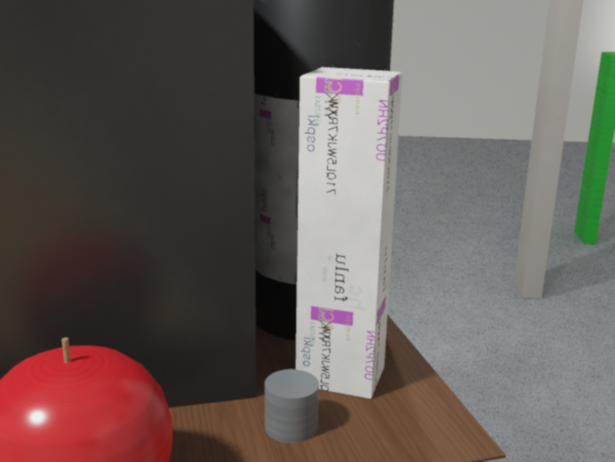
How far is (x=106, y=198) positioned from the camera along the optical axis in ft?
1.146

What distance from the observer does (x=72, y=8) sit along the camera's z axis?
31.8cm

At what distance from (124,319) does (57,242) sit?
0.053 meters

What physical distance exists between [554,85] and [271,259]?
2.053m

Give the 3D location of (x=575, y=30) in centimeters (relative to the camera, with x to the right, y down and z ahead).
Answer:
(82.2, -61.4, 222.8)

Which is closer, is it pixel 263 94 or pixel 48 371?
pixel 48 371

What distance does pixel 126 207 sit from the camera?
35.3 cm

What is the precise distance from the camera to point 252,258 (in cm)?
37.8

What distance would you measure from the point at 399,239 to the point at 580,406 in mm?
1285

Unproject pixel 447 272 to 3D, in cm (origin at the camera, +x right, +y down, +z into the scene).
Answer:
(52.7, 15.8, 274.5)

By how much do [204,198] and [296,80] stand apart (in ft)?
0.321

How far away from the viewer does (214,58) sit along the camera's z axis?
0.339 m

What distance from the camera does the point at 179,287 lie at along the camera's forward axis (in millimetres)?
374

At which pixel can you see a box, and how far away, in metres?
(346, 224), 0.377 metres

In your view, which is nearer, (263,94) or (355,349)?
(355,349)

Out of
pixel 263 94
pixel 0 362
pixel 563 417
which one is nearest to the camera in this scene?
pixel 0 362

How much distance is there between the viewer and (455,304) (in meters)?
2.487

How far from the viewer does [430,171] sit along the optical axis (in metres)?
4.124
